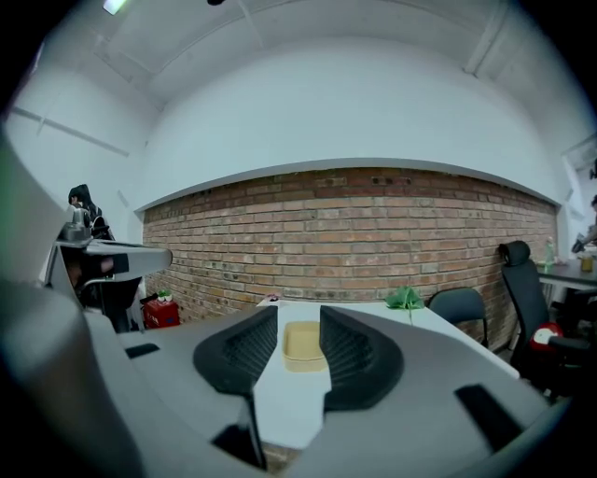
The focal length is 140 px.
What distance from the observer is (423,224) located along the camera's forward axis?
0.569m

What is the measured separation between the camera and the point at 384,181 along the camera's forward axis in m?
0.624

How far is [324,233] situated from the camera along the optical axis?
0.683m

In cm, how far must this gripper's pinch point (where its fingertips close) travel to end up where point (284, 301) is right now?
65.6

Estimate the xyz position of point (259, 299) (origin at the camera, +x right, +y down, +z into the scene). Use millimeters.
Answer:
(-216, 347, 741)

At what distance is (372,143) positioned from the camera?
0.514m

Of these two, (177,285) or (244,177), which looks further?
(177,285)

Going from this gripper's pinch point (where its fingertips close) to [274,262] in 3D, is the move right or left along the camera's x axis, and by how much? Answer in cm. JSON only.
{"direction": "left", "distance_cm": 11.7}

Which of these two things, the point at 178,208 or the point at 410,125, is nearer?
the point at 410,125

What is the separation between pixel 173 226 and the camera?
955 mm

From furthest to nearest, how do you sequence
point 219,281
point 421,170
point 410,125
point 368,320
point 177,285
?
1. point 177,285
2. point 219,281
3. point 421,170
4. point 410,125
5. point 368,320

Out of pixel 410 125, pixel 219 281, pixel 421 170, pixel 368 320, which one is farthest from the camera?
pixel 219 281

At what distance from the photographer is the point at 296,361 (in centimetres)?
24.2

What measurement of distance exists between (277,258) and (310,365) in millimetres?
536

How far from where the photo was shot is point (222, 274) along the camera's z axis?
80.7cm

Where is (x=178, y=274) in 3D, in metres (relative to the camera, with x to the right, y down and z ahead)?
(-0.964, 0.301, 0.915)

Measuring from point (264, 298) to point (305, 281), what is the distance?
0.840 ft

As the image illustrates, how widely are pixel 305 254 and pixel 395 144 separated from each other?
68.1 centimetres

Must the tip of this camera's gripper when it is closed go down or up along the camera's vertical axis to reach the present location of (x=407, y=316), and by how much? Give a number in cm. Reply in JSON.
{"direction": "down", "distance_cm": 24.9}

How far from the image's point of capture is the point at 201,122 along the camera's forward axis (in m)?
0.718

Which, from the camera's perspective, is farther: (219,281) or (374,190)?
(219,281)

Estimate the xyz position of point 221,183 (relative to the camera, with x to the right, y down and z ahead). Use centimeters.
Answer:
(-46.2, -32.7, 75.8)

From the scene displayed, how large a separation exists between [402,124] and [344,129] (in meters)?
0.304

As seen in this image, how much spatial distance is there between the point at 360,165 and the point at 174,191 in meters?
1.174

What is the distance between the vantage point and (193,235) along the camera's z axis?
2.908 feet

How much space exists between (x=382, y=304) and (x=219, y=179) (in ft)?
3.502

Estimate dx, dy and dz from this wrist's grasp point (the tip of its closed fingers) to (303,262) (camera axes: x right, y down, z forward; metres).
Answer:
(0.034, 0.073, 0.591)
